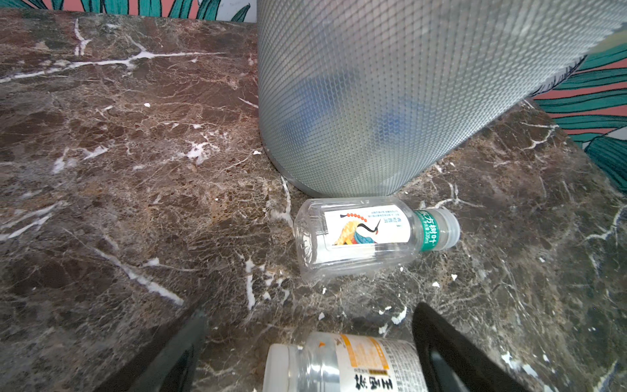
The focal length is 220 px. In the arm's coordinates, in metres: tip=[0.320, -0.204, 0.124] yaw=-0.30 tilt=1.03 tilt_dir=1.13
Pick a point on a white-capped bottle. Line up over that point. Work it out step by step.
White-capped bottle: at (342, 367)
Going straight down, the gripper lands at: (274, 325)
Gap right in the image ≈ 0.037 m
Gap up in the image ≈ -0.022 m
Image right, in the arm's axes = (cos(yaw), sin(yaw)) = (cos(-0.30), sin(-0.30)) = (0.955, -0.296)
Image up, in the arm's axes = (-sin(yaw), cos(yaw)) = (0.296, 0.955)
Move = gap right × image right + gap up × image up = 0.037 × (0.955, -0.296) + (-0.022) × (0.296, 0.955) = (0.029, -0.032) m
Target = tip + move = (0.320, -0.204) + (0.029, -0.032) = (0.349, -0.236) m
Distance to move = √(0.029² + (-0.032)²) = 0.043 m
Lined up before the move (within 0.02 m)? 0.043 ≥ 0.02, so no
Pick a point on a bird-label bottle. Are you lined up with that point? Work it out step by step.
Bird-label bottle: at (366, 232)
Going straight down, the gripper lands at: (274, 325)
Gap right in the image ≈ 0.063 m
Gap up in the image ≈ 0.059 m
Image right, in the arm's axes = (cos(yaw), sin(yaw)) = (cos(-0.30), sin(-0.30)) = (0.955, -0.296)
Image up, in the arm's axes = (-sin(yaw), cos(yaw)) = (0.296, 0.955)
Move = gap right × image right + gap up × image up = 0.063 × (0.955, -0.296) + 0.059 × (0.296, 0.955) = (0.078, 0.038) m
Target = tip + move = (0.320, -0.204) + (0.078, 0.038) = (0.398, -0.166) m
Distance to move = √(0.078² + 0.038²) = 0.087 m
Lined up (within 0.02 m)? 0.087 ≥ 0.02, so no
